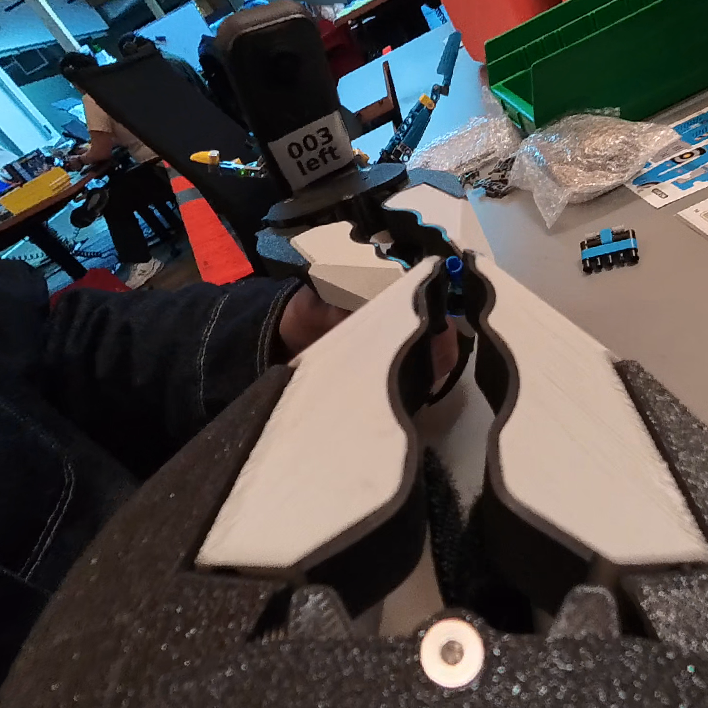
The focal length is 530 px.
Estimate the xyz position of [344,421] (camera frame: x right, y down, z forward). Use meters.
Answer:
(-0.001, 0.010, 0.086)

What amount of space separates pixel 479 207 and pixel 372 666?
1.705 feet

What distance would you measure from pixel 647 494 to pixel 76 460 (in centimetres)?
39.3

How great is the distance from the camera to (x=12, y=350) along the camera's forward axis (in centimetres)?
42.3

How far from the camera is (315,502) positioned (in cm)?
7.5

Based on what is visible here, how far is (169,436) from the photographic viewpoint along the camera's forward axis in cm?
41.4

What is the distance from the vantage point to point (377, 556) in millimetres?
73

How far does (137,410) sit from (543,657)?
40.2 centimetres

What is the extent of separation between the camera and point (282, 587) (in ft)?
0.219

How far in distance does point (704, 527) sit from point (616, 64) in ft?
1.727

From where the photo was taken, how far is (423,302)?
112mm

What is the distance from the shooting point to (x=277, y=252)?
0.735ft

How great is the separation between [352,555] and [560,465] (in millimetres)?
31

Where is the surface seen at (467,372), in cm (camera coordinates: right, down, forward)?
(7.7, 1.1, 34.6)

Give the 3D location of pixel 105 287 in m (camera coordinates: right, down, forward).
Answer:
(-1.288, -0.385, 3.161)

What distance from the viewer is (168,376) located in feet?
1.305

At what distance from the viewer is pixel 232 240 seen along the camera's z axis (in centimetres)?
270.9
